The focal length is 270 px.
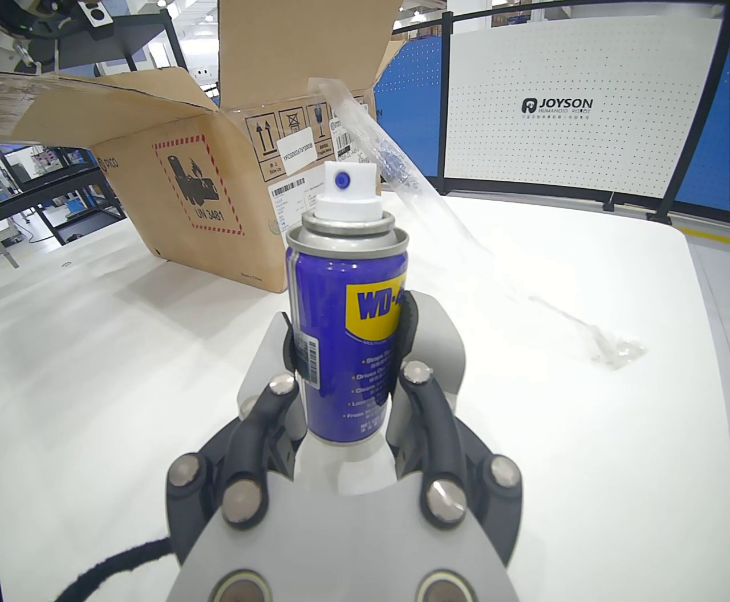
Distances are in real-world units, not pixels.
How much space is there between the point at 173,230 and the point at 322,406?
1.119 ft

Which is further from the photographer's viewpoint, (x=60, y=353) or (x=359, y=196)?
(x=60, y=353)

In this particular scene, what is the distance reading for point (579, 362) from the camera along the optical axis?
0.167 m

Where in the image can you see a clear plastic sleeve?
(417,194)

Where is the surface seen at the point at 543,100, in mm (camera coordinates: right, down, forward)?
(1167, -1277, 1529)

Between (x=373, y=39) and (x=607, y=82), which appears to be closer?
(x=373, y=39)

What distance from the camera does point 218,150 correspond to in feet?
0.708

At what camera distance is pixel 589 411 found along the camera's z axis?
0.475 ft

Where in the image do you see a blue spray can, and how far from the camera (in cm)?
[336,269], 8.4 cm

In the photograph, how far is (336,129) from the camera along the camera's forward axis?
0.291 meters

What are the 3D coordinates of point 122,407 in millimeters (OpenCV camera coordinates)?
(-174, 75, 203)

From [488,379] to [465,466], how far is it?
119 mm

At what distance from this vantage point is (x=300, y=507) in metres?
0.058

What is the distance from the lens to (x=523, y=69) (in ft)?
4.906

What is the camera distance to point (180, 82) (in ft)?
1.445

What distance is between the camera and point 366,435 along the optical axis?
0.397 ft

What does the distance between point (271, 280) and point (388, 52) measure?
0.367 m

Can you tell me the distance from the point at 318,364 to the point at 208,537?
2.27 inches

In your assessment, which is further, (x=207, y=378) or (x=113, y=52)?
(x=113, y=52)
